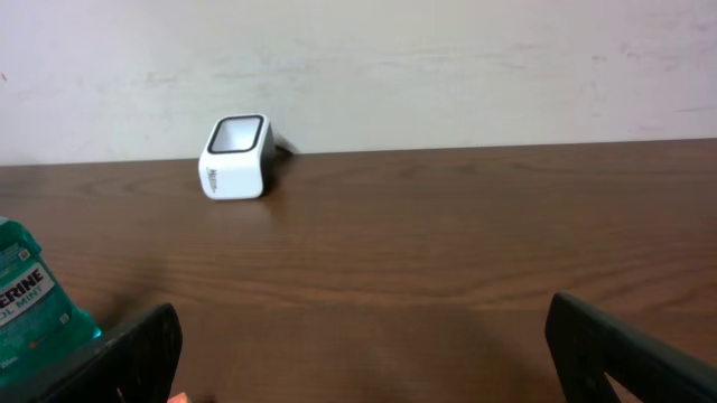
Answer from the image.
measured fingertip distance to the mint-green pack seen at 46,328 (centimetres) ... 28.6
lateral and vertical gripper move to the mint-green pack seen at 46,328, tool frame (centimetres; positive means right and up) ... (-22.5, -12.3)
